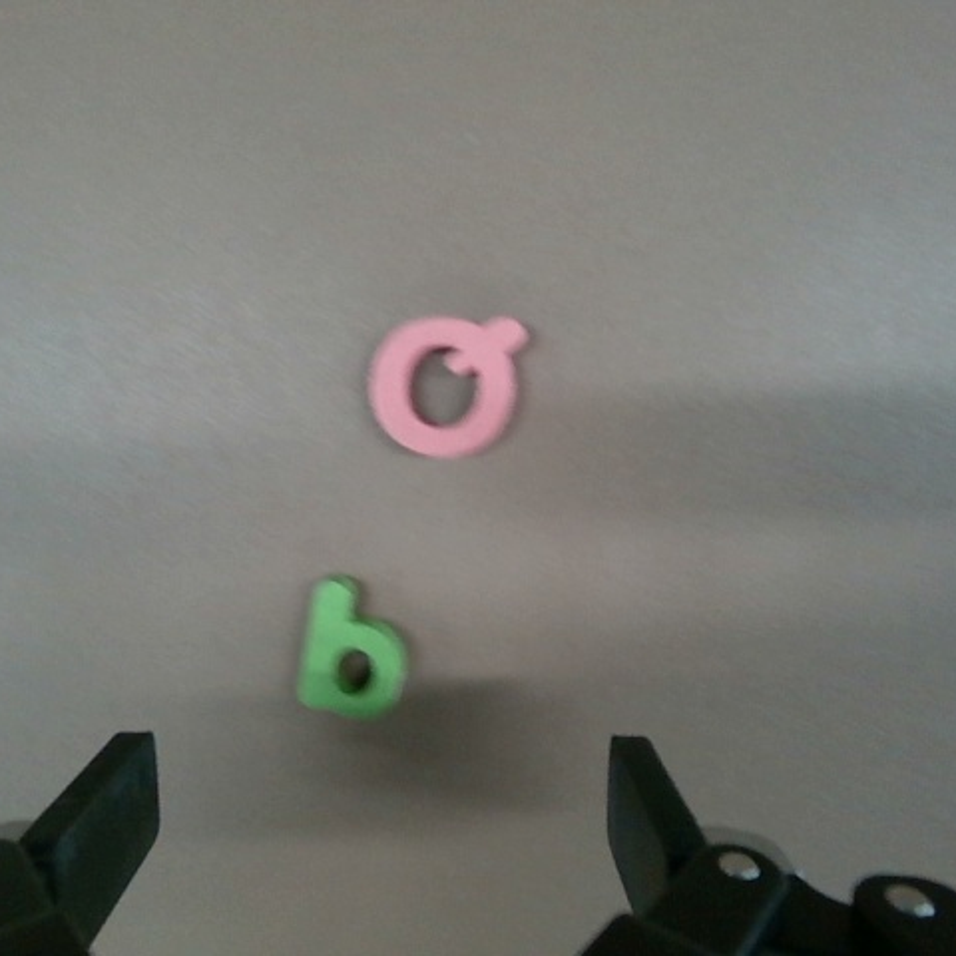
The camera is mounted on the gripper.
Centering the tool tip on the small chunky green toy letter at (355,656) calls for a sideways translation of 0.9 centimetres to the left.
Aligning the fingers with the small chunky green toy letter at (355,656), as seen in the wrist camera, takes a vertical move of 1.6 centimetres up.
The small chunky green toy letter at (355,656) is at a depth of 19.6 centimetres.
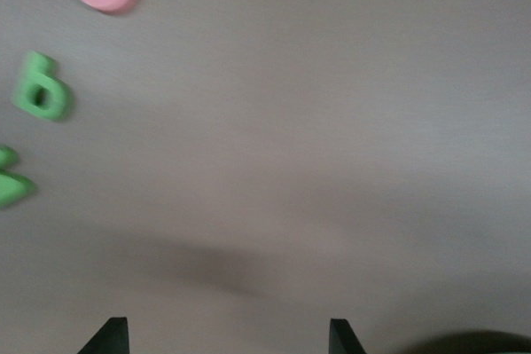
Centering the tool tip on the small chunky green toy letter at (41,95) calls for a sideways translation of 11.0 centimetres to the left.
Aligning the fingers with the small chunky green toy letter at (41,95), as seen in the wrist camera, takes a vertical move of 12.4 centimetres up.
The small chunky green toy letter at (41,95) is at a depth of 19.6 centimetres.
